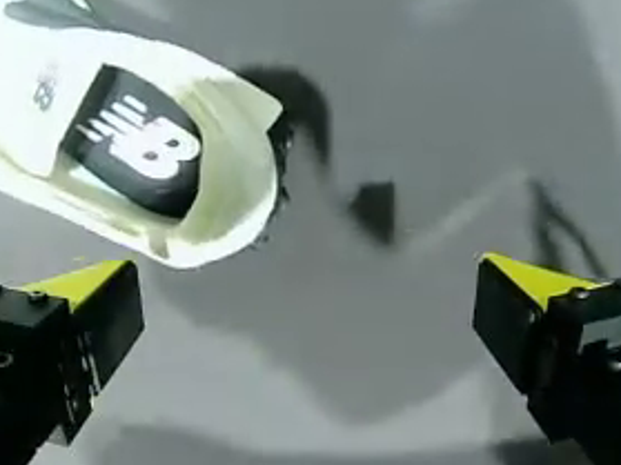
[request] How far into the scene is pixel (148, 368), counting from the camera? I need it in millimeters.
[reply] 302mm
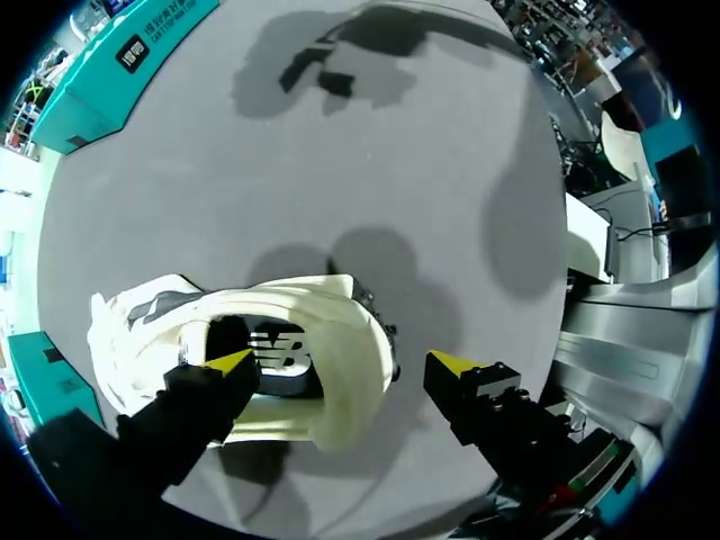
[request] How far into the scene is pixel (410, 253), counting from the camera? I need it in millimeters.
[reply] 188mm
